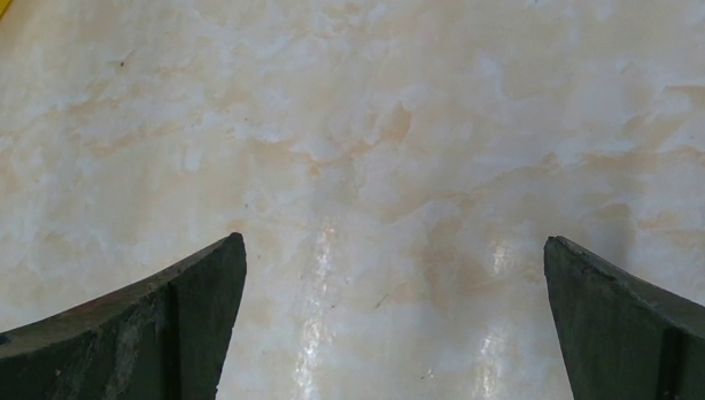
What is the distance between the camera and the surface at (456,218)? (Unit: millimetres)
The depth is 233 millimetres.
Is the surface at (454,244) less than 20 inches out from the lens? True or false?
true
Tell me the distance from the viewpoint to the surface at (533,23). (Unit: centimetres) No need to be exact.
Close to 23 centimetres.
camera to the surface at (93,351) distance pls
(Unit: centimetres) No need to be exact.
The camera is 8 centimetres from the surface at (93,351).
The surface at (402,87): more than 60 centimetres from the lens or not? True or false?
false
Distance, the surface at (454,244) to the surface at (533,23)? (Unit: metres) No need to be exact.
About 0.11 metres.
